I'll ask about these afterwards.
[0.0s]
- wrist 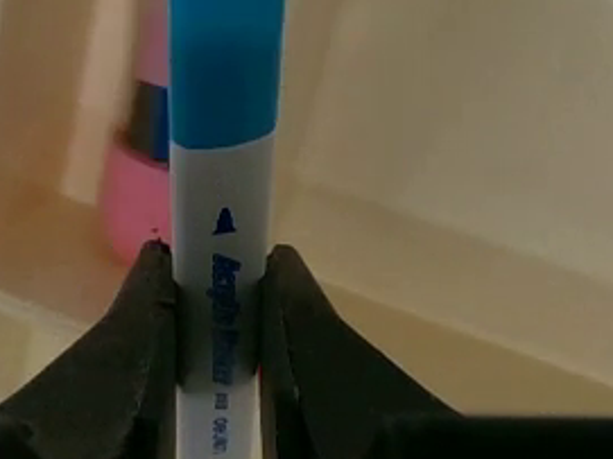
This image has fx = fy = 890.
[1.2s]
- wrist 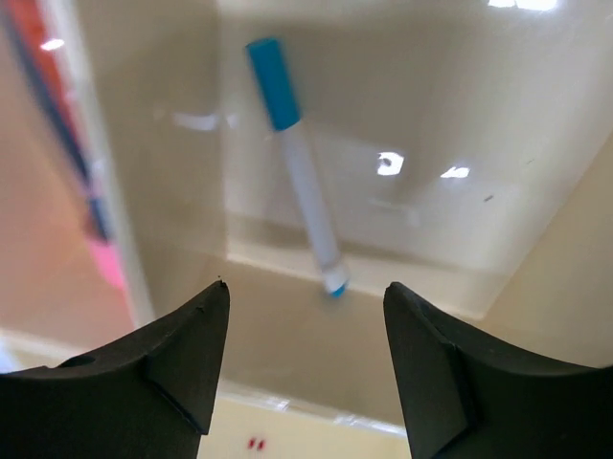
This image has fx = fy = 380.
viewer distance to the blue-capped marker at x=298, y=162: 16.0 cm
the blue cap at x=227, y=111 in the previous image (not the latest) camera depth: 10.0 cm
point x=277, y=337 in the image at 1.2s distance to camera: 17.6 cm
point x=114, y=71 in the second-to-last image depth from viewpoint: 29.4 cm
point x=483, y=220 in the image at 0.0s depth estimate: 28.7 cm
